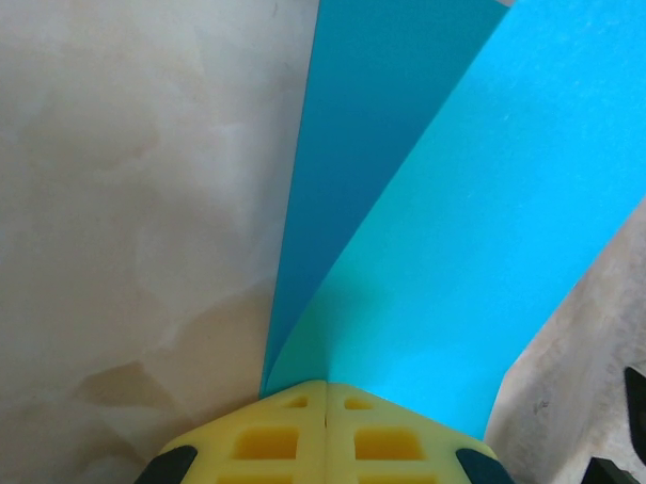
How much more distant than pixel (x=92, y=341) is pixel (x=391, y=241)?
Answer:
2.2 centimetres
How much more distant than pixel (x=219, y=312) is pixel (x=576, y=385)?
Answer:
13.1 centimetres
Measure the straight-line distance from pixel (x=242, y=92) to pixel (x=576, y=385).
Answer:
21.7 centimetres
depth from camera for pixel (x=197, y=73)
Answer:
6.4 centimetres
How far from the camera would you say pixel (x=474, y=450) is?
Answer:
6.3 centimetres
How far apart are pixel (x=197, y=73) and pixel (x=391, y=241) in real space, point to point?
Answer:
4.6 centimetres
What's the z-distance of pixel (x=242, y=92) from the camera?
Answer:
6.9 centimetres
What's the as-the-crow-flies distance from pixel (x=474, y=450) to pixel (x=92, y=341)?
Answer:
6.0 centimetres
